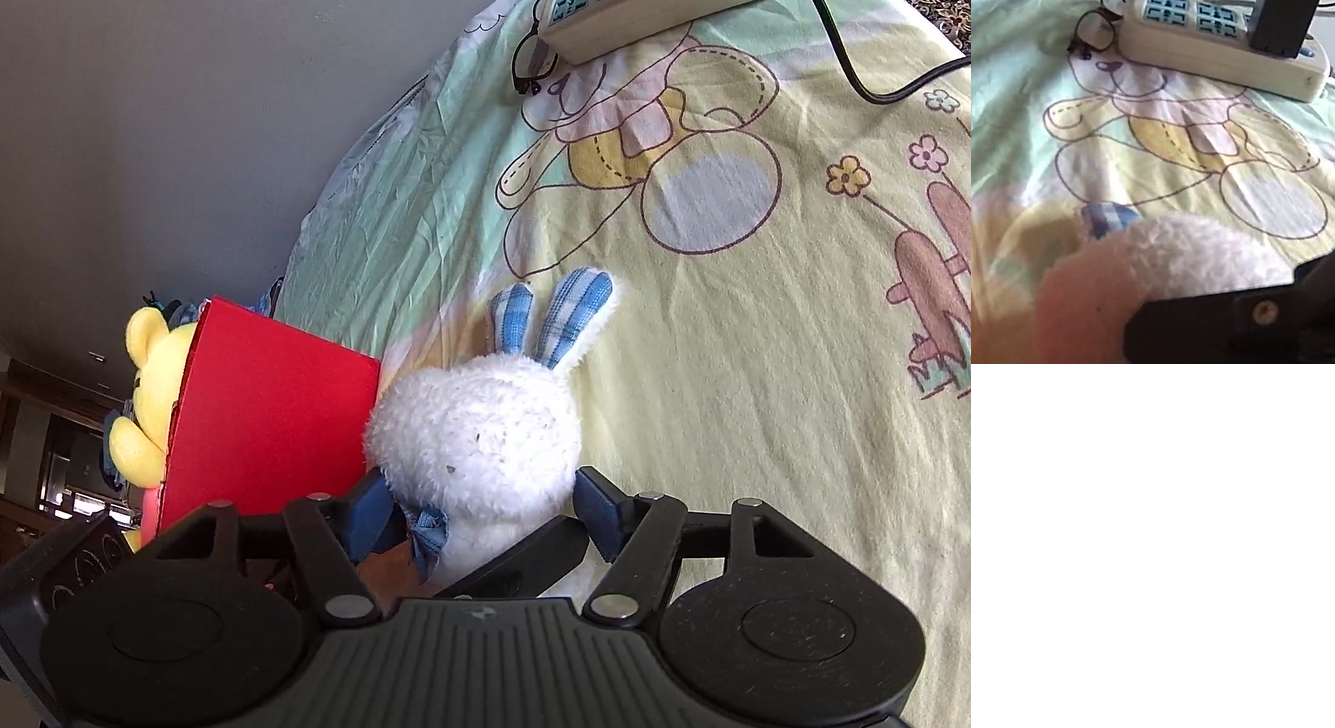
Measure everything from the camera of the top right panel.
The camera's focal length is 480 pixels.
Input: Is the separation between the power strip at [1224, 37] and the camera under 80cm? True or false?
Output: True.
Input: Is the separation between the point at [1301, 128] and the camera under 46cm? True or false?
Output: True.
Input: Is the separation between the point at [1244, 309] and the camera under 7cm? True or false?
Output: False.
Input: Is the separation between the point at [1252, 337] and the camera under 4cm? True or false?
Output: False.
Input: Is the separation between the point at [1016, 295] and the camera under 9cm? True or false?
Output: False.
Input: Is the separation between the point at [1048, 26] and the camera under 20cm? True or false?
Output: False.
